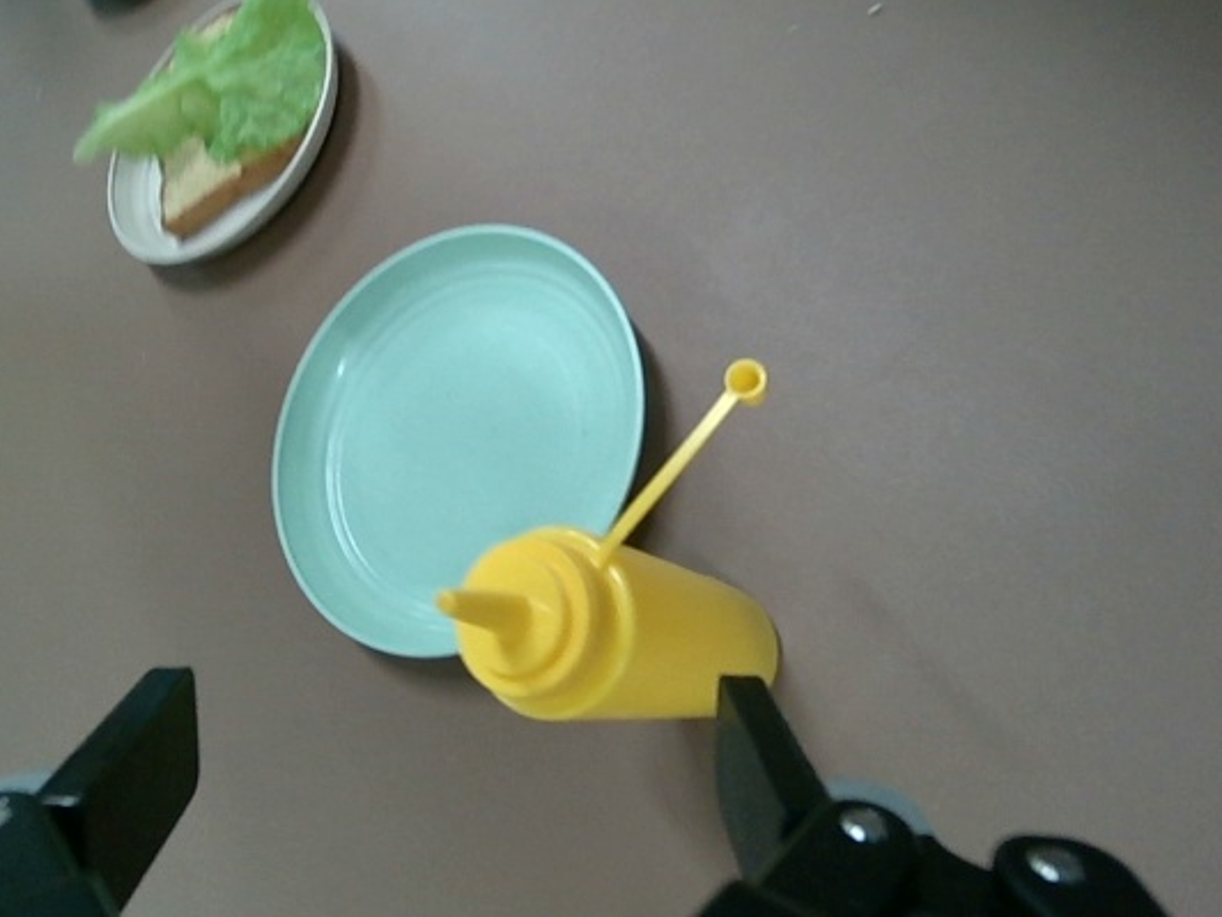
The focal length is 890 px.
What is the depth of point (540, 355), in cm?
41.0
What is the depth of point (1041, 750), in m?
0.28
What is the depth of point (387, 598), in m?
0.40
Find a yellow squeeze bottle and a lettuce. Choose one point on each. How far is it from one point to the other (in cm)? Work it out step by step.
Yellow squeeze bottle: pixel (575, 623), depth: about 20.7 cm
Lettuce: pixel (237, 90), depth: about 53.7 cm
Gap across the image: about 29.3 cm
Depth gap = 53.7 - 20.7 = 33.0 cm
Straight-line distance = sqrt(gap across the image^2 + depth gap^2) = sqrt(29.3^2 + 33.0^2) = 44.1 cm
